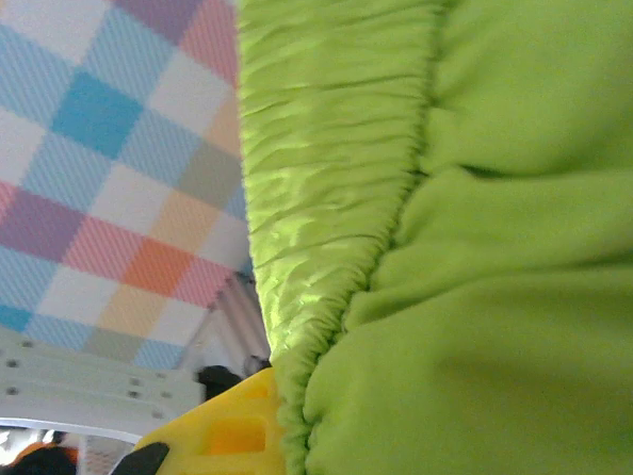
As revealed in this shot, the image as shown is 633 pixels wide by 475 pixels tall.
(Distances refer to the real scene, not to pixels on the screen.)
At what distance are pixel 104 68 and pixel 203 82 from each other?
0.122 meters

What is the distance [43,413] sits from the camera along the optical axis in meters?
0.292

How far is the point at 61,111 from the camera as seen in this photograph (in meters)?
0.504

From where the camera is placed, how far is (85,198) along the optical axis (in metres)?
0.560

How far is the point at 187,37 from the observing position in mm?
537

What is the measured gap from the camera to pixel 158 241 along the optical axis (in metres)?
0.637

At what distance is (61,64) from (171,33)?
0.135 meters

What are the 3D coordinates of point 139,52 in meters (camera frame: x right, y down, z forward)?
(-0.223, -0.233, 0.519)

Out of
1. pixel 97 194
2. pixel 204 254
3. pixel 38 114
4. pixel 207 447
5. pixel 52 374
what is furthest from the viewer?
pixel 204 254

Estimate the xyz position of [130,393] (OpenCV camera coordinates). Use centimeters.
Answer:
(-15.3, 12.9, 33.9)

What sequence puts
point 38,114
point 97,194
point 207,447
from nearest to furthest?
point 207,447, point 38,114, point 97,194

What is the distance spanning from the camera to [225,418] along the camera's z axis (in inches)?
2.77

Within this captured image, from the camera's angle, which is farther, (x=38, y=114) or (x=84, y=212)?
(x=84, y=212)

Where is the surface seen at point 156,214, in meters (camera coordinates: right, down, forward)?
(-0.239, -0.034, 0.617)

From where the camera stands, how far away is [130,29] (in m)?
0.504

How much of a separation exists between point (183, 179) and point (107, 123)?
12.7 centimetres

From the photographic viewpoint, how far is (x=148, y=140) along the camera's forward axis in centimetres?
56.8

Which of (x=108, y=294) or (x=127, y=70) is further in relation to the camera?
(x=108, y=294)

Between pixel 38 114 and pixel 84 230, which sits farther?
pixel 84 230

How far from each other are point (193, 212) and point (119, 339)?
0.245 m

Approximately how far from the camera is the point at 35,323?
1.951 feet

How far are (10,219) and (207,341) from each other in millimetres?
339

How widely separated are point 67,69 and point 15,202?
181 millimetres
